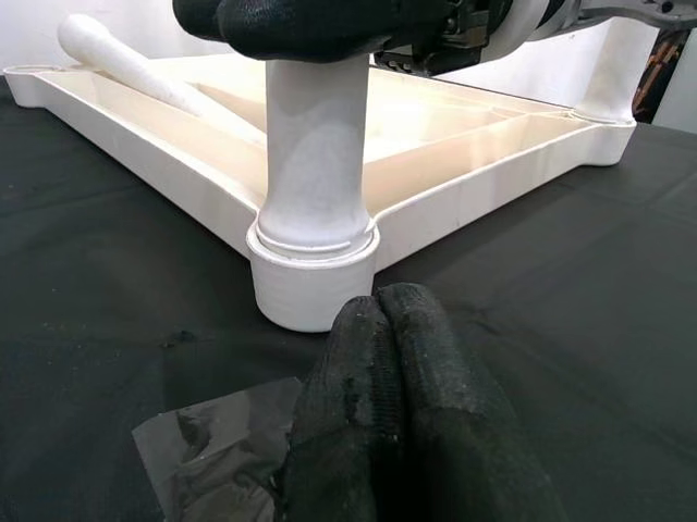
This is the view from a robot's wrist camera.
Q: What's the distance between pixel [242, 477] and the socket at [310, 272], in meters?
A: Around 0.076 meters.
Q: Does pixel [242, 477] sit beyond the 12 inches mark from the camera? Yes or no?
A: No.
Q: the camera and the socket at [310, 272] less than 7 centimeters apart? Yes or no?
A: No.
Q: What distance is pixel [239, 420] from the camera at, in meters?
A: Around 0.151 meters.
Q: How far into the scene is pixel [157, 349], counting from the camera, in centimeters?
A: Around 17.8 centimeters.
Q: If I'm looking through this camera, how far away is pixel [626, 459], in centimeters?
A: Around 14.9 centimeters.
